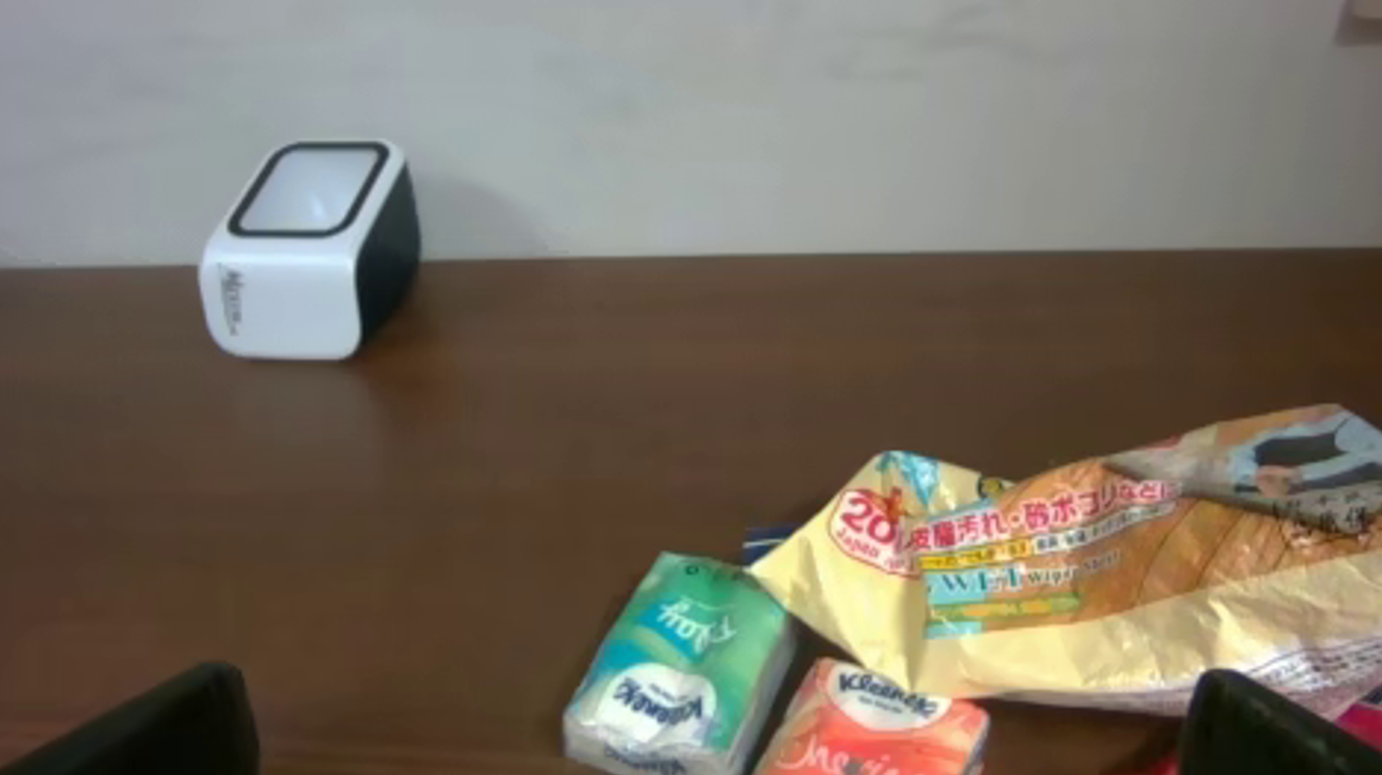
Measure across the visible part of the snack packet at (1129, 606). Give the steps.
Actual size ~ 6.7 cm
Endpoints: (1128, 708), (1133, 452)
Size in the image = sqrt((1133 - 1128)**2 + (708 - 452)**2) = 256 px
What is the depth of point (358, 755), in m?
0.297
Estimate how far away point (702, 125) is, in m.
0.590
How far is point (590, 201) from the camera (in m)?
0.620
